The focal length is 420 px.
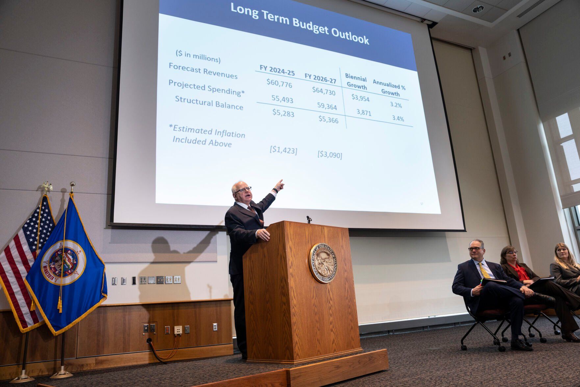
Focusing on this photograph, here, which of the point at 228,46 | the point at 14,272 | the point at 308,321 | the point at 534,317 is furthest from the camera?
the point at 534,317

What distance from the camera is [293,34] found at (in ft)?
17.3

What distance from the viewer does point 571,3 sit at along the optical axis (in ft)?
21.2

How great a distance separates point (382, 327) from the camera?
16.8ft

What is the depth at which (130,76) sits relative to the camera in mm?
4219

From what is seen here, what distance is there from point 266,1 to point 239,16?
53cm

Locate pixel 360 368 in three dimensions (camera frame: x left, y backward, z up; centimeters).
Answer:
(-44, -261, -108)

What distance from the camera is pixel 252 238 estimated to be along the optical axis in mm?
2750

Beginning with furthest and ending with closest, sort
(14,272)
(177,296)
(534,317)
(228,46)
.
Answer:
1. (534,317)
2. (228,46)
3. (177,296)
4. (14,272)

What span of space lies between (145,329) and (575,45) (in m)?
7.09

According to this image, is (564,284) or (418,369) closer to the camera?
(418,369)

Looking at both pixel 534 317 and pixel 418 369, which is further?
pixel 534 317

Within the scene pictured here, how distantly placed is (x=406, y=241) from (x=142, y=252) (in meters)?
3.37

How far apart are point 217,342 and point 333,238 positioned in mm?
1859

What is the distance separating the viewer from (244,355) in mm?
2938

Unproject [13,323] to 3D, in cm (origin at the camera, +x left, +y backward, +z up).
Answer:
(222, -339, -104)

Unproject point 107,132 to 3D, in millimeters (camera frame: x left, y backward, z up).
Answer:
(1823, -4207, 609)

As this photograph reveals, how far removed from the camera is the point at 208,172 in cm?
424

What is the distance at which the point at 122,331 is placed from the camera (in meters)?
3.68

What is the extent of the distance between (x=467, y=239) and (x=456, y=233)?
28 centimetres

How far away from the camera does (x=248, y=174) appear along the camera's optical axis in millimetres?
4395

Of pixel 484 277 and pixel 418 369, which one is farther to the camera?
pixel 484 277

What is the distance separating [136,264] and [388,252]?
3.11 metres
